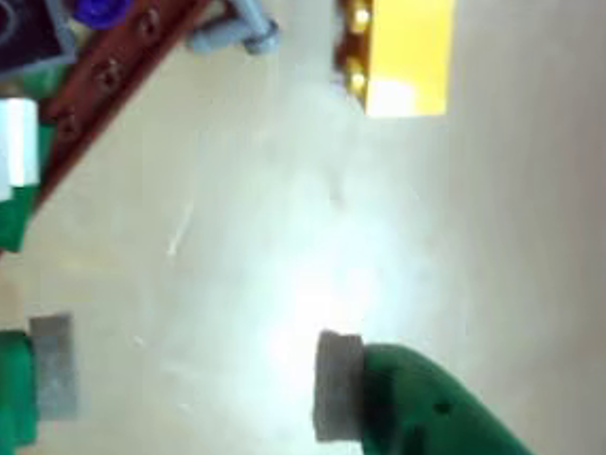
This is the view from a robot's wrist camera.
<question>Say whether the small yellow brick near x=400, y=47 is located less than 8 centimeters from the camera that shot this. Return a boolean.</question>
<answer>False</answer>
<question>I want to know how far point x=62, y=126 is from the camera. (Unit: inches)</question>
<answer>4.0</answer>
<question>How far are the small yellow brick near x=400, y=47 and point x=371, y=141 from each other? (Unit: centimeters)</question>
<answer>1.8</answer>
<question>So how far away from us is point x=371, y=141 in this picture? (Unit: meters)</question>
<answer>0.128</answer>
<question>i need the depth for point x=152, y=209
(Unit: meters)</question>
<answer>0.123</answer>
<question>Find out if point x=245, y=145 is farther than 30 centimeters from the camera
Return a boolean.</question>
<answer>False</answer>
